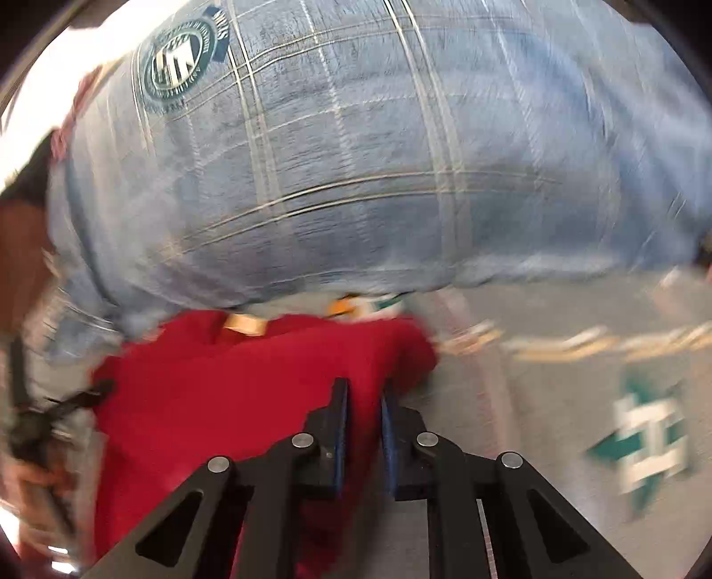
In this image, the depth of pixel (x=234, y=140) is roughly 0.215 m.
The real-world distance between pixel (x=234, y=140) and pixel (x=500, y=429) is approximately 0.325 m.
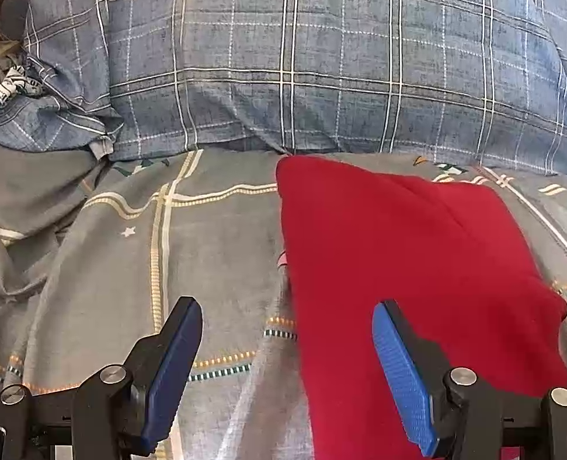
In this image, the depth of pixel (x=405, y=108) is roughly 0.470 m.
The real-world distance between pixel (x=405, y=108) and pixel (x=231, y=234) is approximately 0.316 m.
